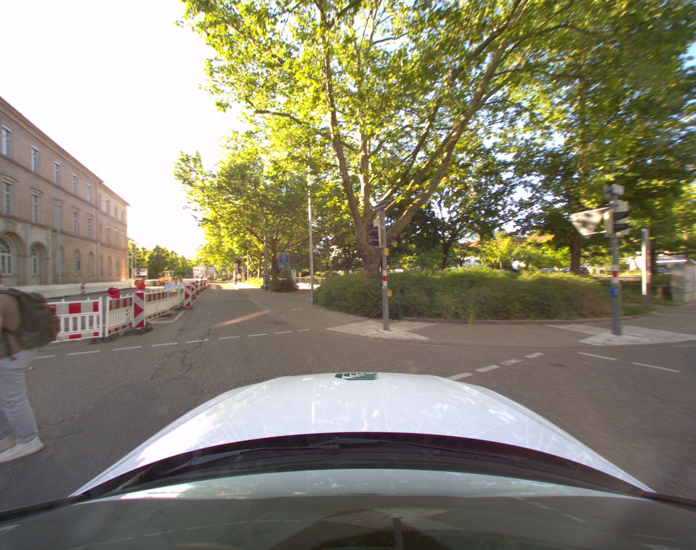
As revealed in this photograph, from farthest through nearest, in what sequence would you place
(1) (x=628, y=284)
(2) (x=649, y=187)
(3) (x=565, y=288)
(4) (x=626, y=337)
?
(2) (x=649, y=187)
(1) (x=628, y=284)
(3) (x=565, y=288)
(4) (x=626, y=337)

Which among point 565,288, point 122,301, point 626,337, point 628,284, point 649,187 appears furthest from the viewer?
point 122,301

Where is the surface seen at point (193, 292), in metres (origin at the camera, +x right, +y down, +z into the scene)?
(-7.89, 0.94, 12.90)

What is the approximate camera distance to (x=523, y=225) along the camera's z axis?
16.3m

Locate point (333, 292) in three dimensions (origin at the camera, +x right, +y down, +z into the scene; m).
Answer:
(-0.80, 0.77, 10.96)

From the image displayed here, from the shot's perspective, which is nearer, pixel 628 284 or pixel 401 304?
pixel 401 304

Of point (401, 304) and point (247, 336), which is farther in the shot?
point (401, 304)

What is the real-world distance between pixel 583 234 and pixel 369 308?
637cm

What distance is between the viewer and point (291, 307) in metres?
12.9

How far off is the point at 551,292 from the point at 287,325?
810 centimetres

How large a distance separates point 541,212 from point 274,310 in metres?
15.5

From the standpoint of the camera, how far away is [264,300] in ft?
54.9

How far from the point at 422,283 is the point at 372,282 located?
1.82 meters

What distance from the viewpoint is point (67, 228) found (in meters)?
25.9

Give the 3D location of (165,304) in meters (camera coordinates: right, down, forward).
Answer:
(-7.50, 1.23, 10.42)

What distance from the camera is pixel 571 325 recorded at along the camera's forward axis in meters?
7.05

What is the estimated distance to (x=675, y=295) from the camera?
35.1ft

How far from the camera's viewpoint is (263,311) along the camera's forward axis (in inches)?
465

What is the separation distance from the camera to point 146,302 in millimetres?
7699

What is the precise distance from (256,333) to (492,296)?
7.24 metres

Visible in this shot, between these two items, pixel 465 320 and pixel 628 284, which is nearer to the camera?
pixel 465 320

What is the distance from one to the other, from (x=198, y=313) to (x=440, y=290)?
10.3 metres

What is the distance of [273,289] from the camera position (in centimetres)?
2298
